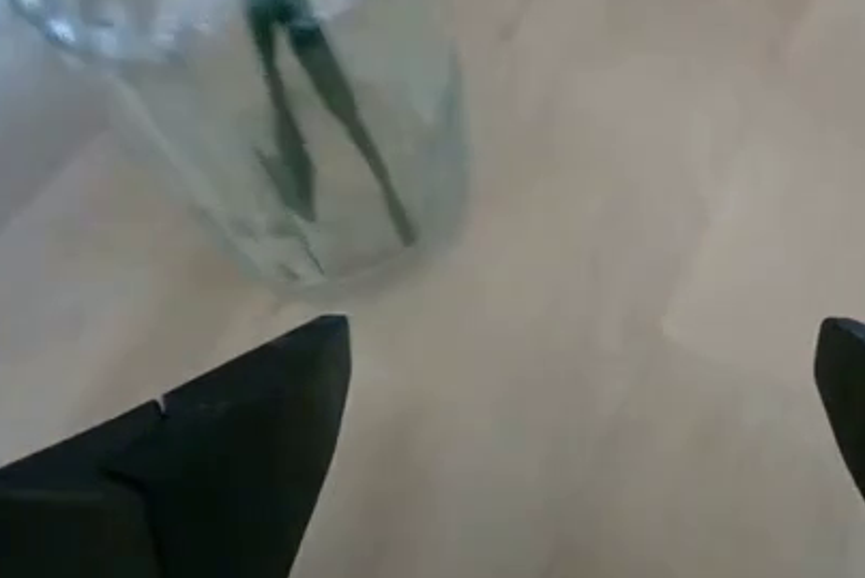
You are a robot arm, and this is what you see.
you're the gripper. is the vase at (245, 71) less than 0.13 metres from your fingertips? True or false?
True
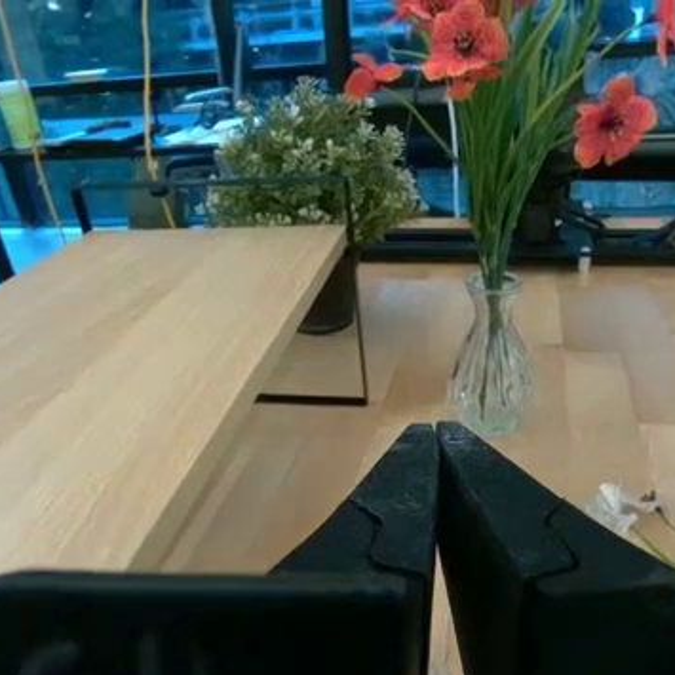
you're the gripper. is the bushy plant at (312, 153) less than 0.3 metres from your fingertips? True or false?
False
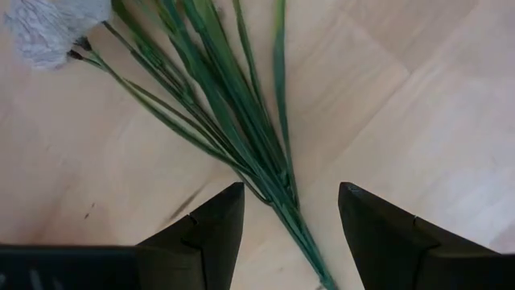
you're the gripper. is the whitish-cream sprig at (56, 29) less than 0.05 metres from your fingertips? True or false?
False
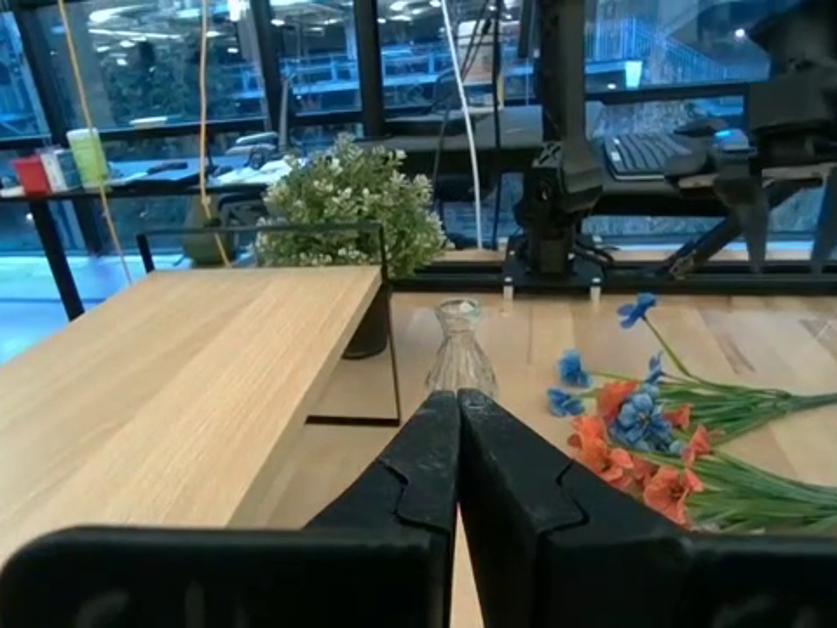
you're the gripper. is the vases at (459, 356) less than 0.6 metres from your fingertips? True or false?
True
